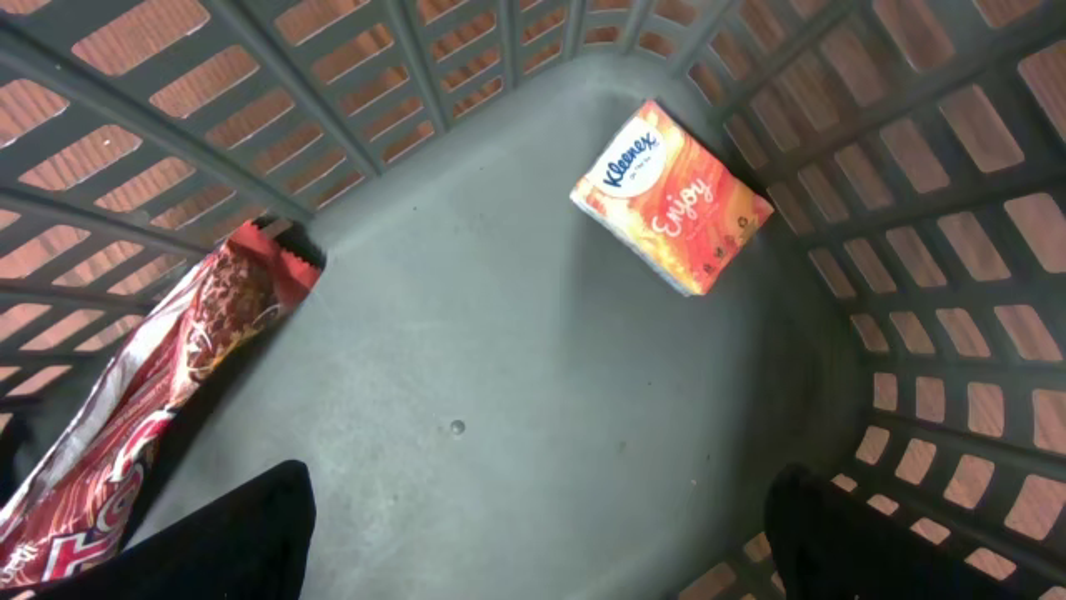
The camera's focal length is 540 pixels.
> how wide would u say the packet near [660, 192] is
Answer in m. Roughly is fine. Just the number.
0.07
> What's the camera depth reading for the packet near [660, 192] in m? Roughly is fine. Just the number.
0.23
